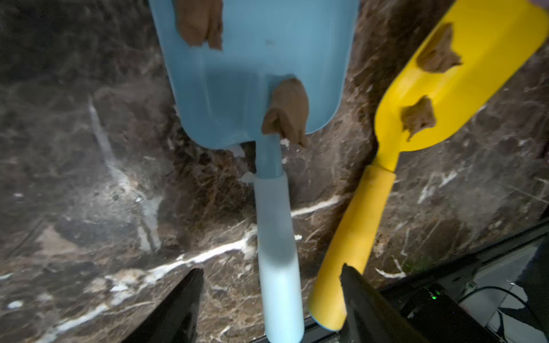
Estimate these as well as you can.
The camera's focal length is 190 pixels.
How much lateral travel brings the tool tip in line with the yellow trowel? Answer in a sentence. The lateral move that lines the hand up with the yellow trowel is 12.4 cm to the right.
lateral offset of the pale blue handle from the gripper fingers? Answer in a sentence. Seen from the wrist camera, the pale blue handle is offset from the fingertips by 0.4 cm to the right.
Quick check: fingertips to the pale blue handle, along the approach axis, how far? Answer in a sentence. Depth-wise, along the approach, the pale blue handle lies in front of the fingers by 0.8 cm.
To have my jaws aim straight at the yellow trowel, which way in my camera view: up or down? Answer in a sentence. Aiming the end effector at the yellow trowel requires, in the camera image, a move up.
